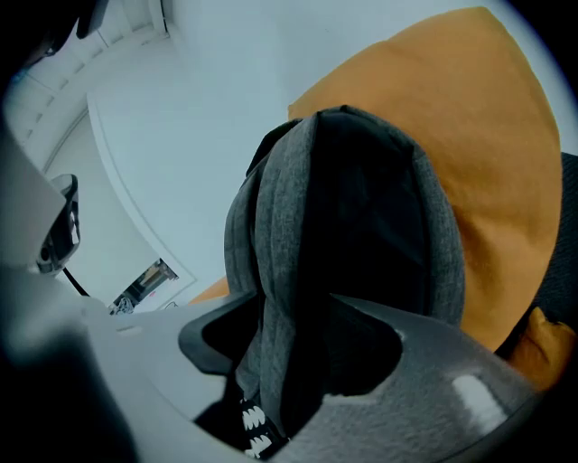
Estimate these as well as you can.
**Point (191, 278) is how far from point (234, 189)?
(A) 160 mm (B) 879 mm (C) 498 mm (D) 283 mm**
B

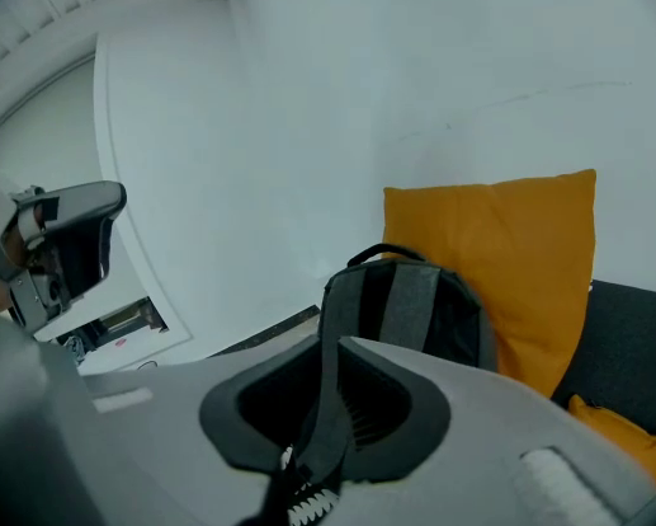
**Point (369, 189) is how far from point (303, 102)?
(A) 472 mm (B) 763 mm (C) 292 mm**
A

